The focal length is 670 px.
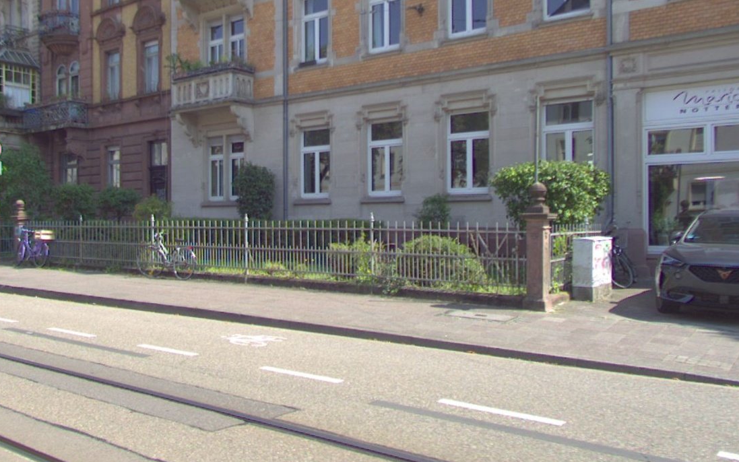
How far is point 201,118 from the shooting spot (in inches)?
893

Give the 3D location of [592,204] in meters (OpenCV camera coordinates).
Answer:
(4.09, -0.50, 13.25)

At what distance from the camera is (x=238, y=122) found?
21.7 meters

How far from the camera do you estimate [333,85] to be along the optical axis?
19.8 metres

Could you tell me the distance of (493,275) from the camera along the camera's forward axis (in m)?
11.5

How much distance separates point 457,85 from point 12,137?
2023 centimetres

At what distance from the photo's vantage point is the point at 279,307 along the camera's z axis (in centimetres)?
1038

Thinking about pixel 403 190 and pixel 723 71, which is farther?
pixel 403 190

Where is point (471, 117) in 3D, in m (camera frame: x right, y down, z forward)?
(3.01, -3.33, 20.82)

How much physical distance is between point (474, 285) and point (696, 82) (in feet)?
24.1

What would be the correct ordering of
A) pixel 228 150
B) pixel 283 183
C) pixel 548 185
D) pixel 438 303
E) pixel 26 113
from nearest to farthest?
pixel 438 303 < pixel 548 185 < pixel 283 183 < pixel 228 150 < pixel 26 113

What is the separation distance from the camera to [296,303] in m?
10.9

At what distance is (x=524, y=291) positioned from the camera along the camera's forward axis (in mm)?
10689

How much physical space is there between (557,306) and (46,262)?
13.7 meters

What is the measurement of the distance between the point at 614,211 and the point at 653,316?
6250mm

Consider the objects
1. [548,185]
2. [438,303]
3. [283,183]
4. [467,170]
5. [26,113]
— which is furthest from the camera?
[26,113]

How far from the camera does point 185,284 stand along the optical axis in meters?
13.2

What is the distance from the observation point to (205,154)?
22.8m

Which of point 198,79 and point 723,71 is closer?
point 723,71

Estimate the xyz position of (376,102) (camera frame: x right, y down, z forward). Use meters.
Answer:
(0.16, -3.53, 19.04)

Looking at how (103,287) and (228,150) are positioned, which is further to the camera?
(228,150)

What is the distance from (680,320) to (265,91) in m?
14.7

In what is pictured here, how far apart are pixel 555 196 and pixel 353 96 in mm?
8154
